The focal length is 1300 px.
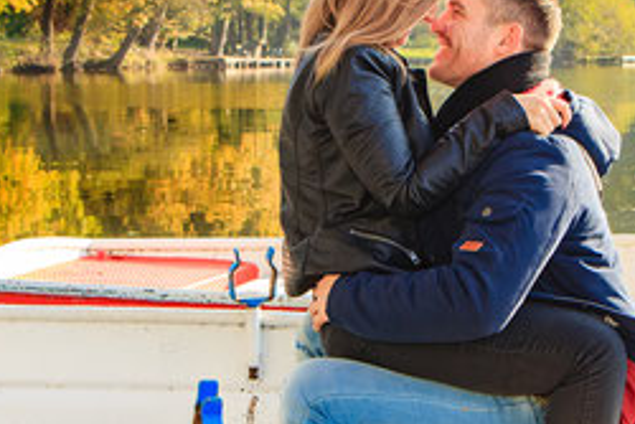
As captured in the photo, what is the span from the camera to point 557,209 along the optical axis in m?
3.41

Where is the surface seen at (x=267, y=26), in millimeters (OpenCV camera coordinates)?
(-2914, -11000, 77222)

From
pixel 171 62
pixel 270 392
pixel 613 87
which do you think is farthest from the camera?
pixel 171 62

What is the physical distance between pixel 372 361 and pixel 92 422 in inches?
87.8

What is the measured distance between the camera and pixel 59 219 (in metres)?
14.6

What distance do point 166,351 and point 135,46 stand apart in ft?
164

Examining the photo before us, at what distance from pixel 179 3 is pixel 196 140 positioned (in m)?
25.6

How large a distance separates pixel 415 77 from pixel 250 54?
64.9m

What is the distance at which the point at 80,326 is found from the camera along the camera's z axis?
5.75 meters

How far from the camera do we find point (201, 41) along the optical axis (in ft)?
222

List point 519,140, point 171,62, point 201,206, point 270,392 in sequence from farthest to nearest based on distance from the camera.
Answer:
point 171,62 → point 201,206 → point 270,392 → point 519,140

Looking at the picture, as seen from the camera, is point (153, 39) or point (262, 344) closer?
point (262, 344)

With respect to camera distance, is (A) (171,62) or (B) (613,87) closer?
(B) (613,87)

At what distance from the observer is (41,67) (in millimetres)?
46488

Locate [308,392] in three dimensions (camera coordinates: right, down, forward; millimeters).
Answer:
(-24, 519, 3778)

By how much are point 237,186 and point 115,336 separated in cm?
1170

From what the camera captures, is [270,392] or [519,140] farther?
[270,392]

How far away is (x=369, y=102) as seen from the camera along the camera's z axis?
3.36m

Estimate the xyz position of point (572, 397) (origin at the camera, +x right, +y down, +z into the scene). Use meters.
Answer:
(0.72, 0.53, 3.67)

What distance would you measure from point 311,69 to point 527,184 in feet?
2.17

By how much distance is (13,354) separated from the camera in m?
5.72

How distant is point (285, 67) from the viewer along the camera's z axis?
60160mm

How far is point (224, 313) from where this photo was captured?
578cm
